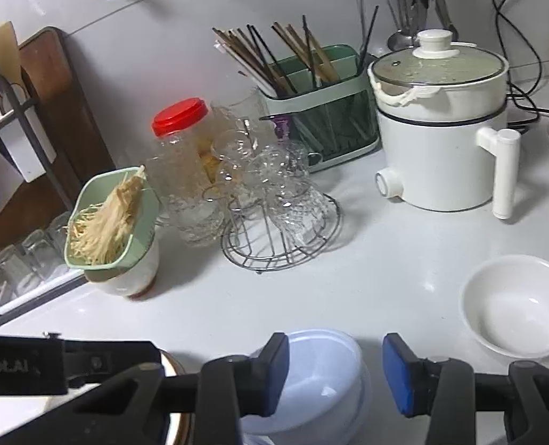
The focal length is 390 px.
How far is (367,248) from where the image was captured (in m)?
0.469

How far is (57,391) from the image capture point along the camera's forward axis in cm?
11.4

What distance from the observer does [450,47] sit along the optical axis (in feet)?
1.326

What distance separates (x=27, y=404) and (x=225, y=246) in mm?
371

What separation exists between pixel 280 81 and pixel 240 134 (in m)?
0.110

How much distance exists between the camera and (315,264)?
473mm

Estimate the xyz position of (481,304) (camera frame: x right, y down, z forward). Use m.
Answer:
(0.199, 0.079, 0.338)

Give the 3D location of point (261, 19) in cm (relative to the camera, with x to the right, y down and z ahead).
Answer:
(-3.1, -33.1, 58.8)

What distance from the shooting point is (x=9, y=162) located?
0.484 m

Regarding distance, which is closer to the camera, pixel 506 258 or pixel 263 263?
pixel 506 258

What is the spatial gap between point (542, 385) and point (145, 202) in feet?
1.508

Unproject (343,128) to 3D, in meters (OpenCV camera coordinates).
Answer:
(0.107, -0.151, 0.610)

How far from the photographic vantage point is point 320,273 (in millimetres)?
460

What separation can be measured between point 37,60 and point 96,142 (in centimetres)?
17.6

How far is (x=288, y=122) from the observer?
0.543 m

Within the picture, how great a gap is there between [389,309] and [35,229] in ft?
1.950

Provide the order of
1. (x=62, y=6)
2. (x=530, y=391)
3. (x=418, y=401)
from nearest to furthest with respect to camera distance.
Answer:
1. (x=530, y=391)
2. (x=418, y=401)
3. (x=62, y=6)

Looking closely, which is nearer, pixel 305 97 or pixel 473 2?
pixel 305 97

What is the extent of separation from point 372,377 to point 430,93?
0.286 meters

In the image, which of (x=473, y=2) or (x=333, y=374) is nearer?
(x=333, y=374)

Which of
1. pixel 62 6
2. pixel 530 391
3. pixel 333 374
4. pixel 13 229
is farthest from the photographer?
pixel 13 229

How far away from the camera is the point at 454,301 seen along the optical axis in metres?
0.368

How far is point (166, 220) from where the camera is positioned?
55.9 centimetres
